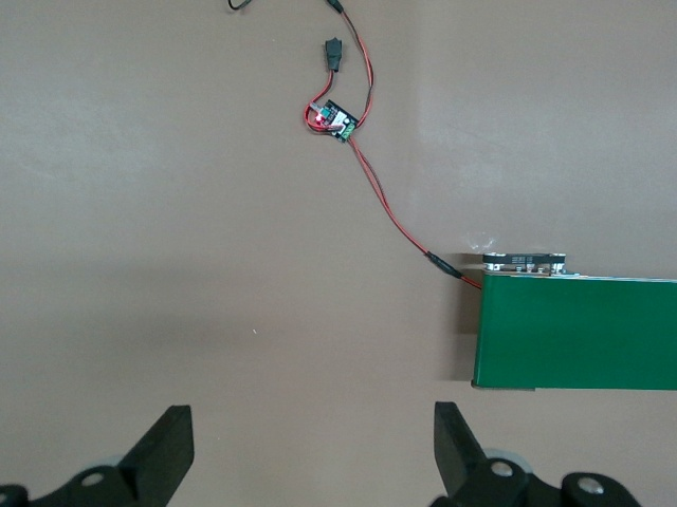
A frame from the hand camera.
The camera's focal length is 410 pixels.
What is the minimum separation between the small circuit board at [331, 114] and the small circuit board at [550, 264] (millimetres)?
229

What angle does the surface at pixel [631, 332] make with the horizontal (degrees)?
2

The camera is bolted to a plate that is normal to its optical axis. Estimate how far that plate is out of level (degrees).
8

